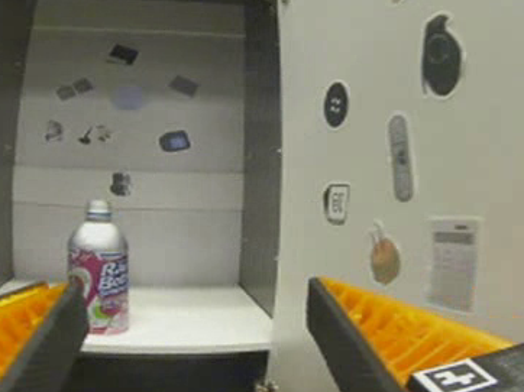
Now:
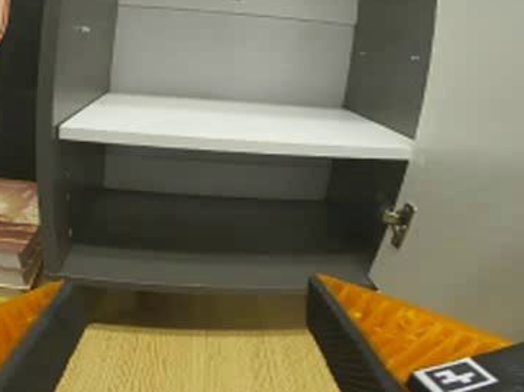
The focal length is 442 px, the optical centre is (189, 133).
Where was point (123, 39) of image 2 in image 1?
[20, 236]
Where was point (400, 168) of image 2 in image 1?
[262, 356]
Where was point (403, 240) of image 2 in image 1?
out of view
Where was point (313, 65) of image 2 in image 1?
[203, 251]
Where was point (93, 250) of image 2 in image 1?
out of view
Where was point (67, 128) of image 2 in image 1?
out of view
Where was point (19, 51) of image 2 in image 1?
out of view
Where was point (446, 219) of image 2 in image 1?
out of view
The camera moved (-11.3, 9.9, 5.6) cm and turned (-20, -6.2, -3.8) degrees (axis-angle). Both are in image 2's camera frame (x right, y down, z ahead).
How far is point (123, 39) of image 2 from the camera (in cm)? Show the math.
Same point in image 1: (20, 236)
Lens distortion: too large to triangulate
Estimated depth: about 71.0 cm
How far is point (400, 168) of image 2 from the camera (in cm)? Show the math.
Same point in image 1: (262, 356)
Lens distortion: too large to triangulate
Estimated depth: about 48.6 cm
